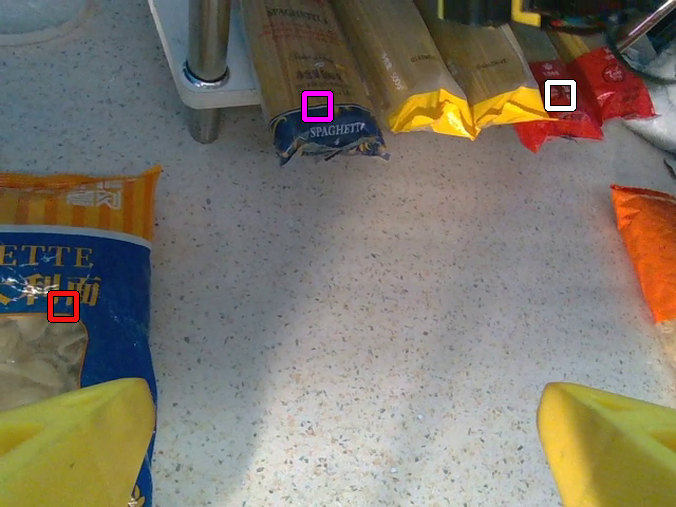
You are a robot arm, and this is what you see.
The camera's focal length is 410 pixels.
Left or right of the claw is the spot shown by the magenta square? left
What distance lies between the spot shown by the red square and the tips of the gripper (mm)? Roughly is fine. 181
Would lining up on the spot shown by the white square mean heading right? yep
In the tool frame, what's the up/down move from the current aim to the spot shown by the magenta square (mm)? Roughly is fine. up by 38
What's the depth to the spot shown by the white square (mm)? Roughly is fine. 347
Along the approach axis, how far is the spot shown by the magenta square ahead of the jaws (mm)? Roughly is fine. 204
